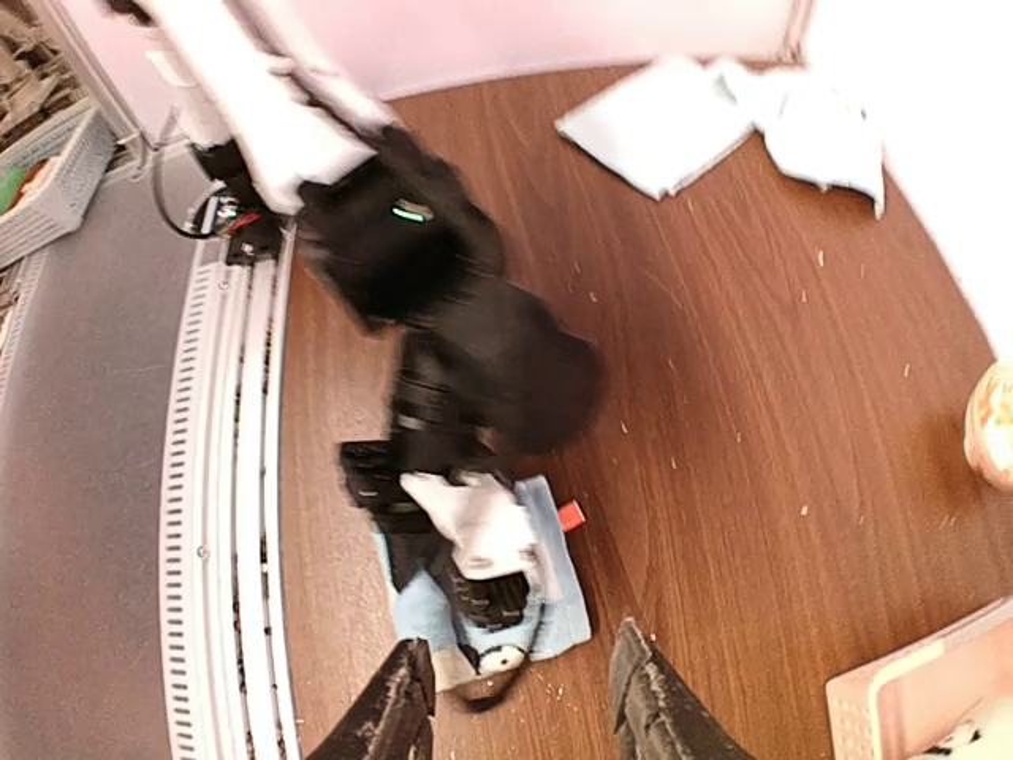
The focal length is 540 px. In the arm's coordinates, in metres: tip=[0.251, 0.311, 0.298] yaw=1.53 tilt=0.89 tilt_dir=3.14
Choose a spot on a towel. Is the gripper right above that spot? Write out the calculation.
Towel: pixel (420, 608)
Spot straight below the gripper: (542, 641)
Offset right in the picture ≈ -0.082 m
Offset up in the picture ≈ 0.023 m
Picture right, in the arm's axes = (cos(yaw), sin(yaw)) = (cos(1.53), sin(1.53)) = (0.041, 0.999)
Picture up, in the arm's axes = (-sin(yaw), cos(yaw)) = (-0.999, 0.041)
Move = offset right × picture right + offset up × picture up = -0.082 × (0.041, 0.999) + 0.023 × (-0.999, 0.041) = (-0.026, -0.081) m
Goal = tip + move = (0.251, 0.311) + (-0.026, -0.081) = (0.225, 0.230) m
Distance to move = √((-0.026)² + (-0.081)²) = 0.085 m
Lined up (within 0.02 m)? 0.085 ≥ 0.02, so no
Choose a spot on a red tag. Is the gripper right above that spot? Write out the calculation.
Red tag: pixel (572, 515)
Spot straight below the gripper: (542, 641)
Offset right in the picture ≈ 0.024 m
Offset up in the picture ≈ 0.092 m
Picture right, in the arm's axes = (cos(yaw), sin(yaw)) = (cos(1.53), sin(1.53)) = (0.041, 0.999)
Picture up, in the arm's axes = (-sin(yaw), cos(yaw)) = (-0.999, 0.041)
Move = offset right × picture right + offset up × picture up = 0.024 × (0.041, 0.999) + 0.092 × (-0.999, 0.041) = (-0.091, 0.028) m
Goal = tip + move = (0.251, 0.311) + (-0.091, 0.028) = (0.160, 0.339) m
Distance to move = √((-0.091)² + 0.028²) = 0.095 m
Lined up (within 0.02 m)? 0.095 ≥ 0.02, so no
